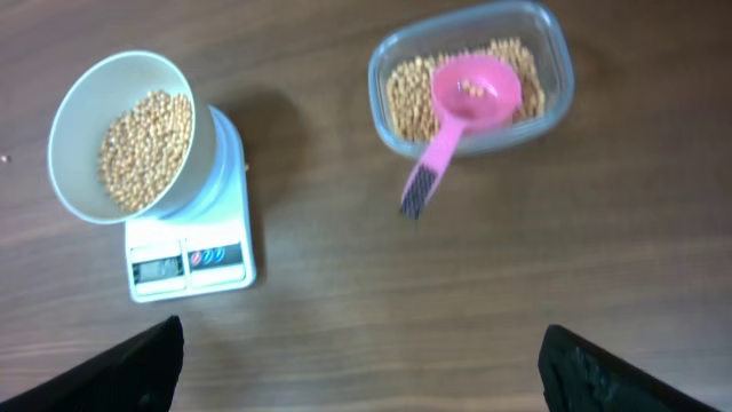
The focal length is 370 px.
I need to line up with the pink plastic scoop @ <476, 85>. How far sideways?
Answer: 0.102 m right.
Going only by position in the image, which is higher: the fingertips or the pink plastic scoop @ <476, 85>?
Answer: The pink plastic scoop @ <476, 85>.
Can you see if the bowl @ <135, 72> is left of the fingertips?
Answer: Yes.
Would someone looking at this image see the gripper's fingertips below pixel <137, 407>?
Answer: No.
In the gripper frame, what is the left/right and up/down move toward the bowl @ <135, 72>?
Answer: 0.235 m left, then 0.039 m up.
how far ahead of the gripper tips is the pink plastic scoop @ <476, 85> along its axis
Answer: Roughly 0.280 m.
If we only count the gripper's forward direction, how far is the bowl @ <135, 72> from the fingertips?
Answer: Roughly 0.326 m.
